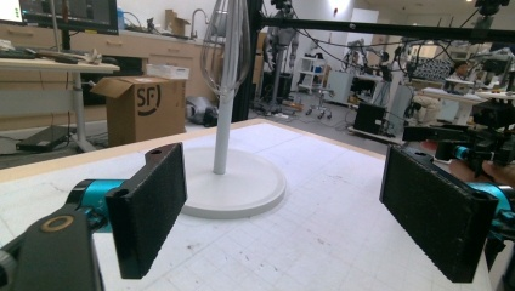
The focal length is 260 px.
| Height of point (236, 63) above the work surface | 17.7 centimeters. |
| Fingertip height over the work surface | 15.5 centimeters. |
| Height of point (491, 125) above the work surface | 14.4 centimeters. |
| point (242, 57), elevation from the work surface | 18.6 centimeters. |
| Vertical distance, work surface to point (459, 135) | 12.0 centimeters. |
